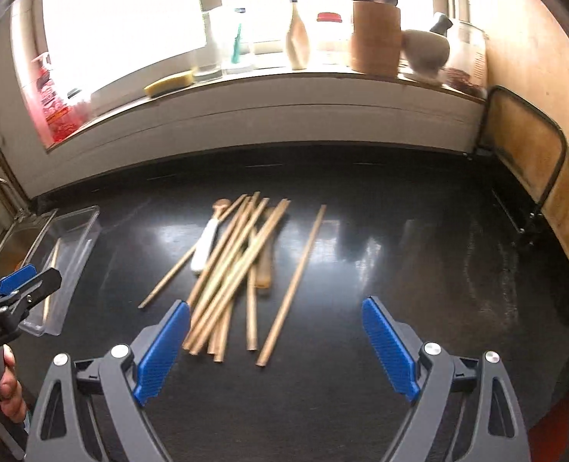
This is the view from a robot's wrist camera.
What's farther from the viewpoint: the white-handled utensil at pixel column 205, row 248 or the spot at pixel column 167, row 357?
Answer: white-handled utensil at pixel column 205, row 248
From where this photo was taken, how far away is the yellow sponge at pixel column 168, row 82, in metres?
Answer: 0.342
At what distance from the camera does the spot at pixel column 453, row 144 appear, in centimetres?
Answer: 38.6
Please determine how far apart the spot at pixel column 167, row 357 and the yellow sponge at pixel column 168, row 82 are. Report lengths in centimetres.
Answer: 45.8
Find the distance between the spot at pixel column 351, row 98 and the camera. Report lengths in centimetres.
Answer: 35.6
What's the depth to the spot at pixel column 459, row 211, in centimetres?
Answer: 33.0
